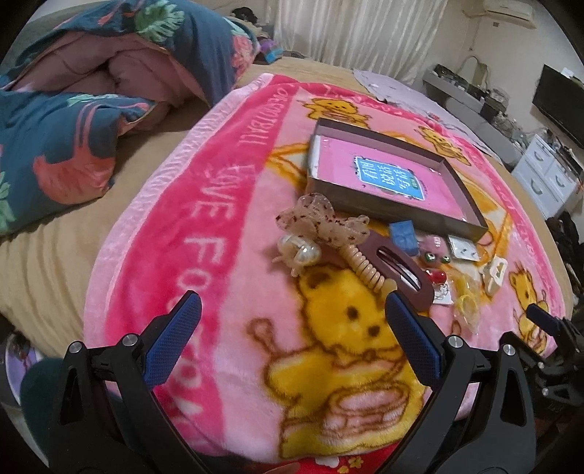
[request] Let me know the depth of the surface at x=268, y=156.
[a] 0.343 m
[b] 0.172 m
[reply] a
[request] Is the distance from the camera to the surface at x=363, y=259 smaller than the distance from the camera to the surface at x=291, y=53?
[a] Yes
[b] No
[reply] a
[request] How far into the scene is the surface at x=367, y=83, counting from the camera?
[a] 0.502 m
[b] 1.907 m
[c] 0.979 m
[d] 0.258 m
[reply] c
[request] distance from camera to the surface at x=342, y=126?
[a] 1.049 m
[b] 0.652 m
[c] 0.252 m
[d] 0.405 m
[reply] d
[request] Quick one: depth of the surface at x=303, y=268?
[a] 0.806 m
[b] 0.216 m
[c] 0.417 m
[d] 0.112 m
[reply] b
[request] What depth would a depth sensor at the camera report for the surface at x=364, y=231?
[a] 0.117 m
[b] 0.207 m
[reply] b
